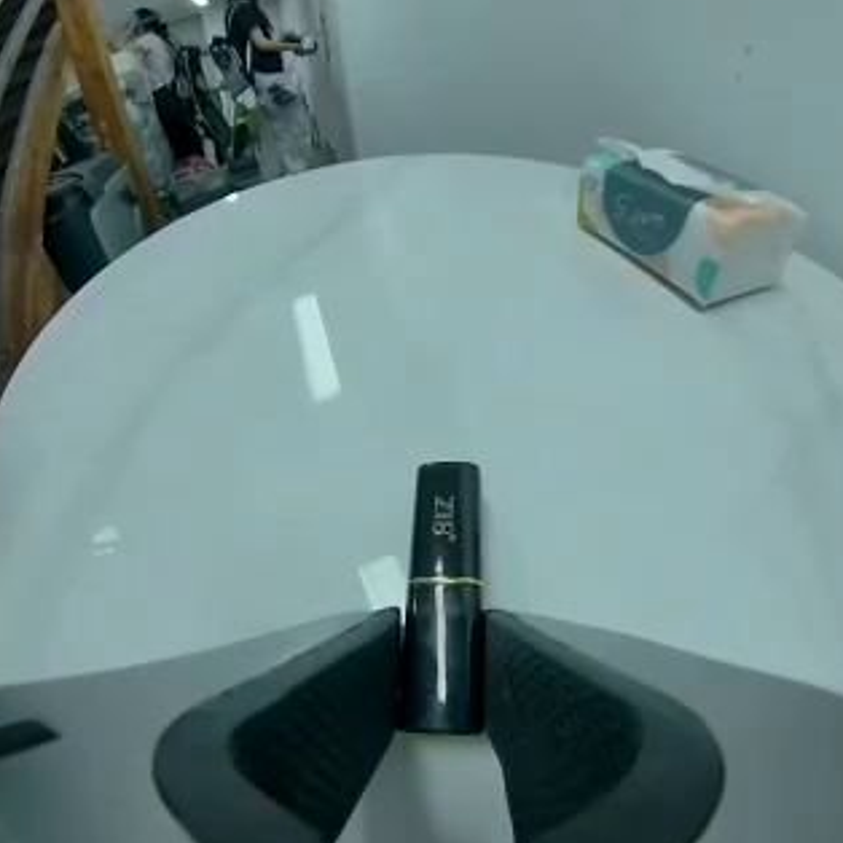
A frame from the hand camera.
The real-world width of the black lipstick tube is close to 0.018 m.
